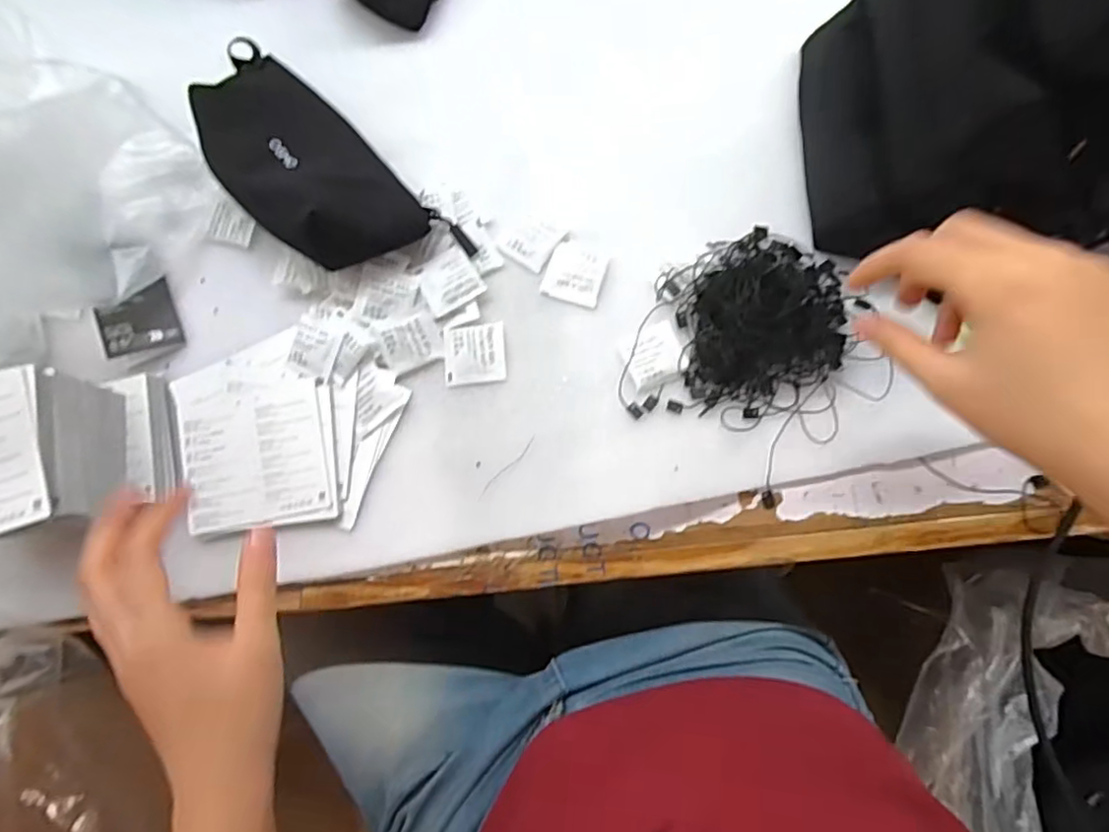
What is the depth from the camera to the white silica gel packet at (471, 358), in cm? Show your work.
Edge pixels: (475, 324), (475, 385)
True span across the line of sight ≈ 4.2 cm
Span in pixels = 385 − 324 = 61 px
Focal length ≈ 620 px
Distance = focal length × true span ÷ span in pixels = 620 × 4.2 ÷ 61 = 42.7 cm
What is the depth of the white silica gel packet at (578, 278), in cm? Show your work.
Edge pixels: (584, 242), (565, 302)
True span across the line of sight ≈ 4.4 cm
Span in pixels = √((584 − 565)² + (302 − 242)²) = 63 px
Distance = focal length × true span ÷ span in pixels = 620 × 4.4 ÷ 63 = 43.3 cm
